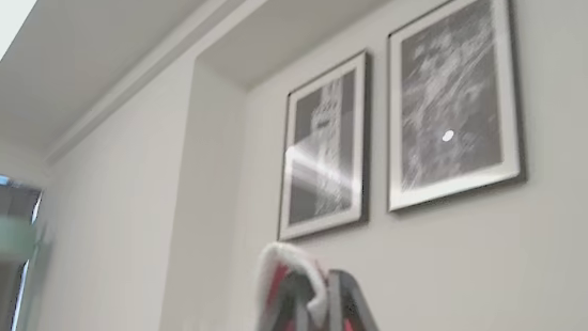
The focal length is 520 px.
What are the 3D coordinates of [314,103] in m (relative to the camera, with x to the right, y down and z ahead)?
(0.075, -0.220, 1.936)

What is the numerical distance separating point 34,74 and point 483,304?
253.5 cm

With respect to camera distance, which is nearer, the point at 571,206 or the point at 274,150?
the point at 571,206

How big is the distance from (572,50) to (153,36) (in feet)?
5.920

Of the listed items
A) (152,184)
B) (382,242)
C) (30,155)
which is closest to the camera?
(382,242)

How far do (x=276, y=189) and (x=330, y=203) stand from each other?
35.4 cm

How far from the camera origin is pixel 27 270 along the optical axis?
3.228m

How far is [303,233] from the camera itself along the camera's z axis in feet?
5.676

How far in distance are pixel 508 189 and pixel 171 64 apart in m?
1.657

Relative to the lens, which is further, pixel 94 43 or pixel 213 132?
pixel 94 43

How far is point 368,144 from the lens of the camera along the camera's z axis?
166.9 centimetres

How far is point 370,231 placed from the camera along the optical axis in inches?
60.93

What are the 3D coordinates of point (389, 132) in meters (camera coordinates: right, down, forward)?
(0.287, -0.095, 1.593)

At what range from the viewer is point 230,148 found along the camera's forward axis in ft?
7.326

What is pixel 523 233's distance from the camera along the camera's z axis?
117.9cm

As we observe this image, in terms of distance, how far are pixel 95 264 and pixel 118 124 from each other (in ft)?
2.464

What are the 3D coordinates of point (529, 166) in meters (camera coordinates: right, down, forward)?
(0.560, 0.001, 1.231)

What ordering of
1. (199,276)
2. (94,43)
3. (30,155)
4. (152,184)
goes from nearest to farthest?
(199,276)
(152,184)
(94,43)
(30,155)

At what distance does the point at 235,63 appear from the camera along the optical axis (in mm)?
2232

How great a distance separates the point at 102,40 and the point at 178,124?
0.685m

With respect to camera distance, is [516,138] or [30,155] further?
[30,155]

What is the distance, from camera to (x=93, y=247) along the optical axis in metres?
2.489

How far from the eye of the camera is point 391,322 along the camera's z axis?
1.361 meters
